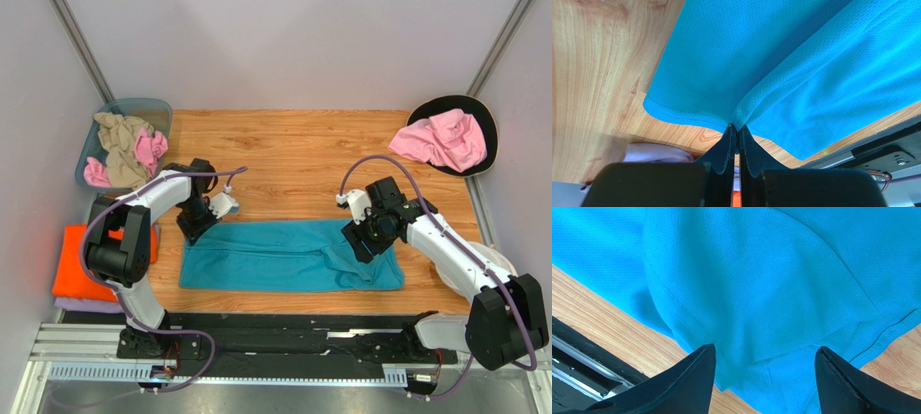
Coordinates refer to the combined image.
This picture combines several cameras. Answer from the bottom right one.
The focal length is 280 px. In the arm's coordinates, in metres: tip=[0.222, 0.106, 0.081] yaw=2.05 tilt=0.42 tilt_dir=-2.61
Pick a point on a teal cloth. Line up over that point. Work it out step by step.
Teal cloth: pixel (784, 259)
Going straight down, the gripper lands at: (766, 305)
Error right in the picture: about 0.013 m
Error up in the picture: about 0.033 m
Picture right, in the arm's axes = (cos(yaw), sin(yaw)) = (cos(2.05), sin(2.05)) = (-0.461, 0.887)
Picture up, in the arm's axes = (-sin(yaw), cos(yaw)) = (-0.887, -0.461)
Move = error right * picture right + error up * picture up = 0.013 * (-0.461, 0.887) + 0.033 * (-0.887, -0.461) = (-0.035, -0.004) m
Goal = tip + move = (0.222, 0.106) + (-0.035, -0.004) = (0.187, 0.102) m
Length of the move = sqrt((-0.035)^2 + (-0.004)^2) = 0.035 m
Lined up already (within 0.02 m)? 0.035 >= 0.02, so no
